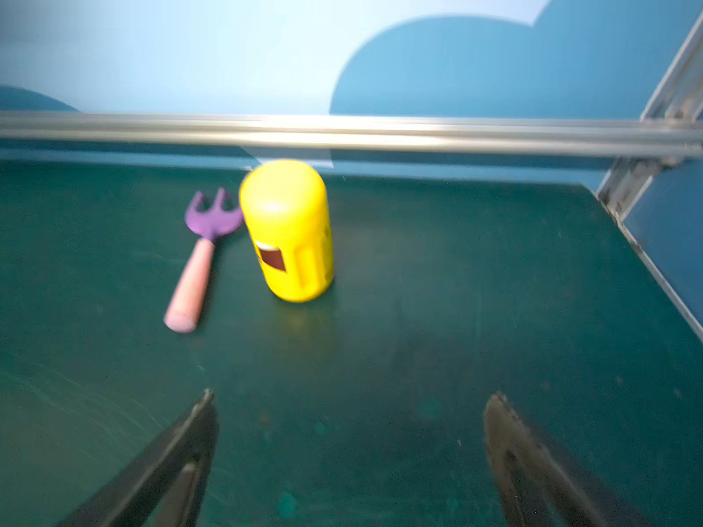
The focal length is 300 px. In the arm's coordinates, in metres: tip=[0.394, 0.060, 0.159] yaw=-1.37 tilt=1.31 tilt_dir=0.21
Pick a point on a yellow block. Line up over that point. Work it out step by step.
Yellow block: at (281, 191)
Spot straight below the gripper: (354, 521)
Error right in the picture ~ -0.056 m
Error up in the picture ~ 0.185 m
Picture right, in the arm's axes = (cos(yaw), sin(yaw)) = (cos(-1.37), sin(-1.37)) = (0.199, -0.980)
Picture up, in the arm's axes = (-sin(yaw), cos(yaw)) = (0.980, 0.199)
Move = error right * picture right + error up * picture up = -0.056 * (0.199, -0.980) + 0.185 * (0.980, 0.199) = (0.170, 0.092) m
New position = tip + move = (0.394, 0.060) + (0.170, 0.092) = (0.564, 0.152) m
Length of the move = sqrt(0.170**2 + 0.092**2) = 0.193 m
Lined up to begin with (within 0.02 m)? 0.193 >= 0.02, so no
